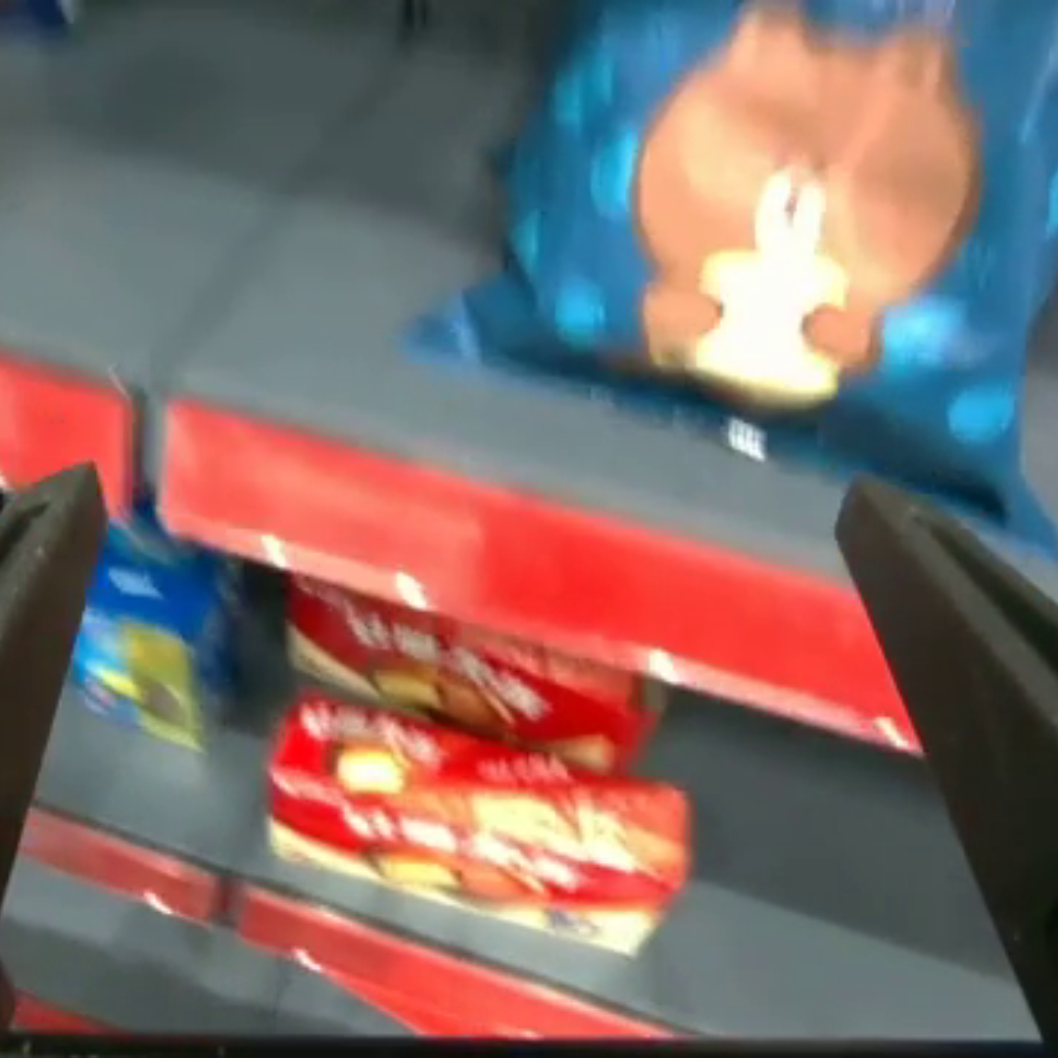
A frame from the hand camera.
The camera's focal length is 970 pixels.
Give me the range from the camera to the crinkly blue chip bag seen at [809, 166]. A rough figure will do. Roughly 26 centimetres.
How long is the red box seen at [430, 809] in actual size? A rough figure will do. Roughly 24 centimetres.
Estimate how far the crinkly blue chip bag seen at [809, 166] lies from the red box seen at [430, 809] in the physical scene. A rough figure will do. Roughly 39 centimetres.
